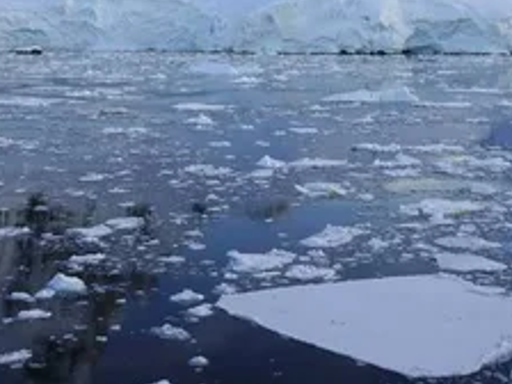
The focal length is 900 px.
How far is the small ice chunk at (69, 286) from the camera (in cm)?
665.0
